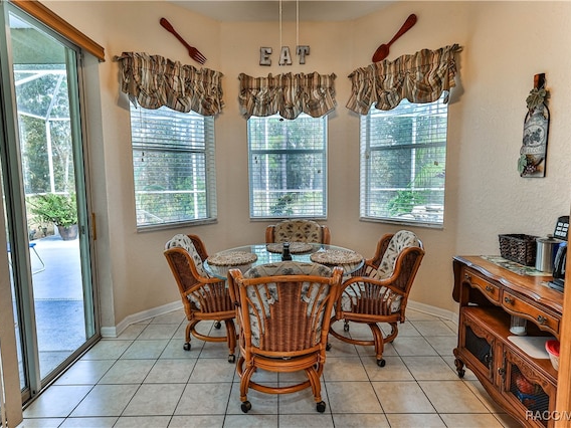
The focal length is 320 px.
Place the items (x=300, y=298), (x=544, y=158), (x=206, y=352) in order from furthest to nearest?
(x=206, y=352) > (x=544, y=158) > (x=300, y=298)

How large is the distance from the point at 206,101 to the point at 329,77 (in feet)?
4.30

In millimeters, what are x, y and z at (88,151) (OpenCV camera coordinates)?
(-1623, -519, 2565)

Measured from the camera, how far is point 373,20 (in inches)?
129

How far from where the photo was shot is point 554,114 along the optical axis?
78.0 inches

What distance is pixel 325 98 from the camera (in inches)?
132

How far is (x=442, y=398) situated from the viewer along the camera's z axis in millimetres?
1992

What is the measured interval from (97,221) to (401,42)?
328 centimetres

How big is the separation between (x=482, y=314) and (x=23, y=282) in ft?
9.43

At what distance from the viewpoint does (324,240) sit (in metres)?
3.24

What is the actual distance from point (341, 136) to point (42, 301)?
3108mm

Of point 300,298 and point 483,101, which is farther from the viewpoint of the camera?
point 483,101

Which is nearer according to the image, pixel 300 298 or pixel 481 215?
pixel 300 298

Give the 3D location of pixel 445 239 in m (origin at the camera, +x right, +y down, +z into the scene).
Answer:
(1.53, 0.24, 3.04)

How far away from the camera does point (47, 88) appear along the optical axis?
223 cm

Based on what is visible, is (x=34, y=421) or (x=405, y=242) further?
(x=405, y=242)

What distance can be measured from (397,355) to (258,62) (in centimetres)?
315

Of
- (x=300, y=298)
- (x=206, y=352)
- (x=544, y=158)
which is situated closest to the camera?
(x=300, y=298)

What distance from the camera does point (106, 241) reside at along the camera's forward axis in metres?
2.66

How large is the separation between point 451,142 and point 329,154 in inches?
47.7

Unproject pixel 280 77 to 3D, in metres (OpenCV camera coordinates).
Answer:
(-0.05, -1.46, 3.37)

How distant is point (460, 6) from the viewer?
2.77 m

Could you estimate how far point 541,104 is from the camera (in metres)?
2.05
